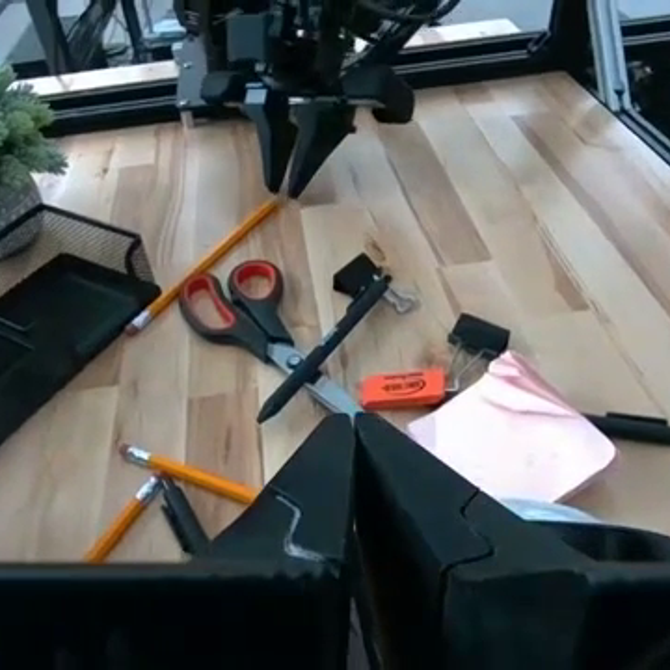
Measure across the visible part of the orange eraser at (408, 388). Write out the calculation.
True span ≈ 4.7 cm
Edges: (359, 392), (443, 386)
Span in the image = √((443 - 359)² + (392 - 386)²) = 84 px
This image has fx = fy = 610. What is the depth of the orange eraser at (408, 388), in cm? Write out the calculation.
Distance from the camera = focal length · true span / span in the image = 610 · 4.7 / 84 = 34.1 cm
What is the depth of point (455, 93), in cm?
63.2
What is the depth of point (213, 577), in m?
0.04
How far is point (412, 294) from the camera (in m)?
0.42
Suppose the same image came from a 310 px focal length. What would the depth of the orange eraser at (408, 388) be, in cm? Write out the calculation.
Distance from the camera = focal length · true span / span in the image = 310 · 4.7 / 84 = 17.3 cm
